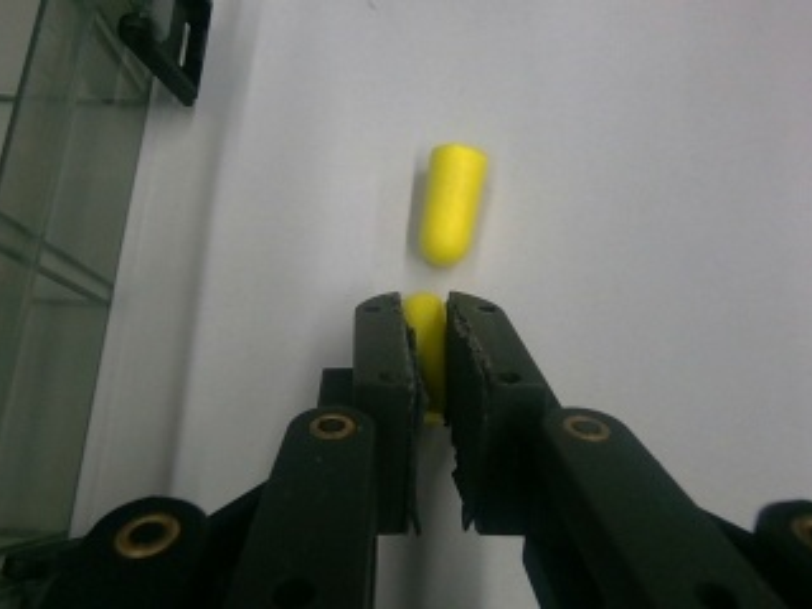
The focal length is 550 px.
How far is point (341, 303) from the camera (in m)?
0.12
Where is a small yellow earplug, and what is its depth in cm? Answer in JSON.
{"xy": [455, 163], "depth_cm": 11.5}
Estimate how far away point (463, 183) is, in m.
0.11
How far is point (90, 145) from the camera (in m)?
0.10
